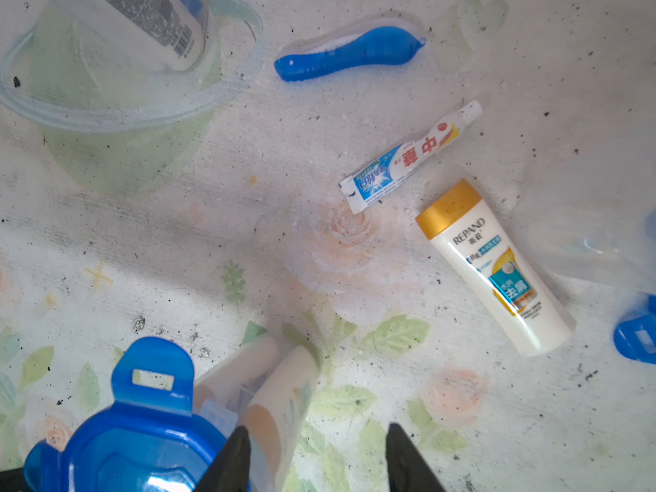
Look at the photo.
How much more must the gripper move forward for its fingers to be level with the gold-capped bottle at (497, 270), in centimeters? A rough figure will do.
~12 centimeters
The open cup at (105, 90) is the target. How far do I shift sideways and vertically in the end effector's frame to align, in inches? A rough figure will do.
8 inches left, 4 inches up
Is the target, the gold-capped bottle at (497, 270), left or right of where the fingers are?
right
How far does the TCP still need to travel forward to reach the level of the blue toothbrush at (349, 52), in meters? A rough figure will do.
~0.20 meters
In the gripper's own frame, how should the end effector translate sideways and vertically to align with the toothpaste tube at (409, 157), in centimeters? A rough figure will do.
7 centimeters right, 6 centimeters up
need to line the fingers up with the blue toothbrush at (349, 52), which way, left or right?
right
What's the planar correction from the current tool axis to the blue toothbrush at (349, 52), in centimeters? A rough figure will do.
2 centimeters right, 12 centimeters up
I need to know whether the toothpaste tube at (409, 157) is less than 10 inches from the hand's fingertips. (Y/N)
Y
